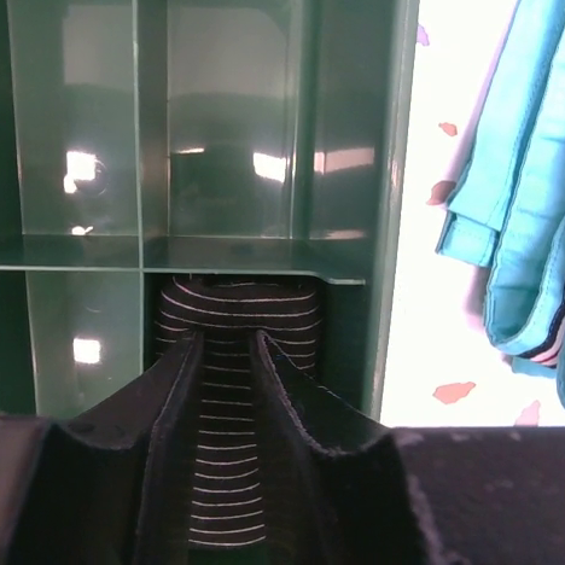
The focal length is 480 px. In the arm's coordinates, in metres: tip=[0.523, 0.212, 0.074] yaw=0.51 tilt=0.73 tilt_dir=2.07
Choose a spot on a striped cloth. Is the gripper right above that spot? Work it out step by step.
Striped cloth: pixel (220, 306)
Where the gripper would land: (223, 339)
Offset right in the image ≈ -0.002 m
Offset up in the image ≈ 0.014 m
Image right, in the arm's axes = (cos(yaw), sin(yaw)) = (cos(0.51), sin(0.51)) = (0.873, 0.488)
Image up, in the arm's axes = (-sin(yaw), cos(yaw)) = (-0.488, 0.873)
Move = offset right · image right + offset up · image up = -0.002 · (0.873, 0.488) + 0.014 · (-0.488, 0.873) = (-0.009, 0.011) m
Goal = tip + move = (0.523, 0.212) + (-0.009, 0.011) = (0.514, 0.223) m
Distance to move = √((-0.009)² + 0.011²) = 0.014 m
Lined up (within 0.02 m)? 0.014 < 0.02, so yes
